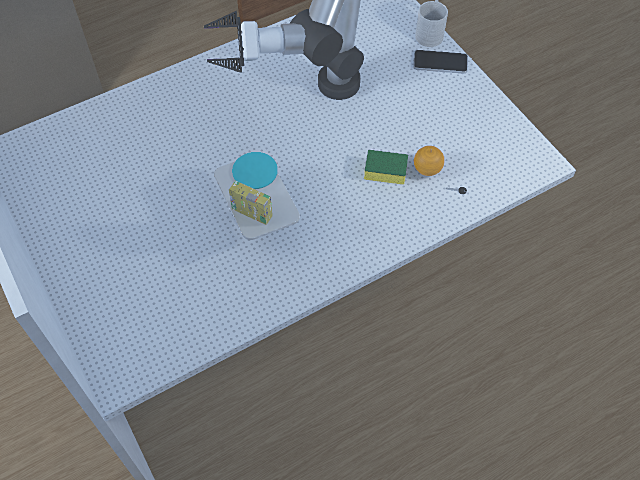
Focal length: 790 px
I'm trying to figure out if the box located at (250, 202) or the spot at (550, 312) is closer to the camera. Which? box located at (250, 202)
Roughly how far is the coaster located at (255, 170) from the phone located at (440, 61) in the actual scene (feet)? 2.1
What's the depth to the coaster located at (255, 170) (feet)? 5.9
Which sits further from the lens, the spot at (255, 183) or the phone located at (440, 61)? phone located at (440, 61)
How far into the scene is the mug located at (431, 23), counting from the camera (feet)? 6.8
